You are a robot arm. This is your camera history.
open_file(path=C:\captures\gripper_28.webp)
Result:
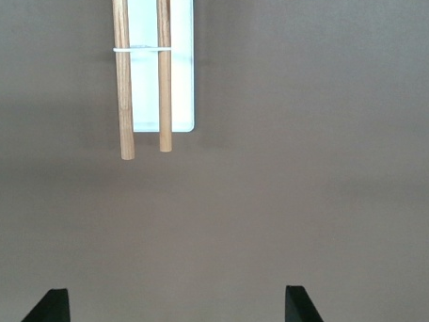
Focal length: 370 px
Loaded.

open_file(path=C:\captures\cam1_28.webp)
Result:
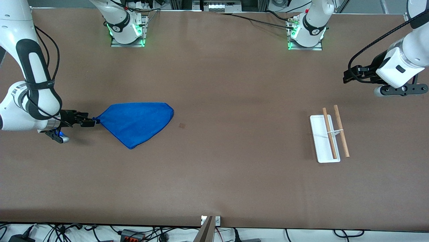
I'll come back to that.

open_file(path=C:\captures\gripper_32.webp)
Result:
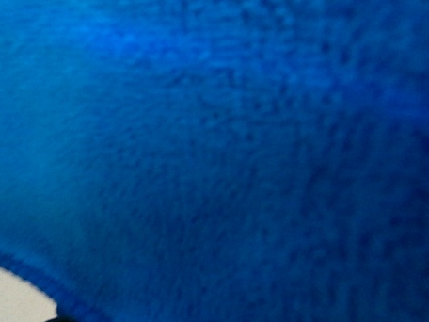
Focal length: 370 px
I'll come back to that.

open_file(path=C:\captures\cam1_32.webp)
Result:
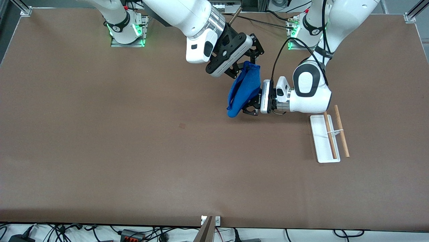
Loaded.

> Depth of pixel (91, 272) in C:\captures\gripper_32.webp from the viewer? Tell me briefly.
The camera sees pixel (91, 272) in C:\captures\gripper_32.webp at a depth of 11.8 cm.
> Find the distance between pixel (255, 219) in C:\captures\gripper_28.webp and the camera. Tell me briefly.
Relative to the camera, pixel (255, 219) in C:\captures\gripper_28.webp sits at a depth of 57.8 cm.
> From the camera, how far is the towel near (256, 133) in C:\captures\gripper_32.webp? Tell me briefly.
The towel near (256, 133) in C:\captures\gripper_32.webp sits 9.3 cm from the camera.
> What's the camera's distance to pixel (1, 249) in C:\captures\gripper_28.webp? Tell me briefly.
The camera is separated from pixel (1, 249) in C:\captures\gripper_28.webp by 57.7 cm.
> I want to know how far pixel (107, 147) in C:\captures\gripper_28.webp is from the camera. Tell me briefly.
From where the picture was taken, pixel (107, 147) in C:\captures\gripper_28.webp is about 53.4 cm away.
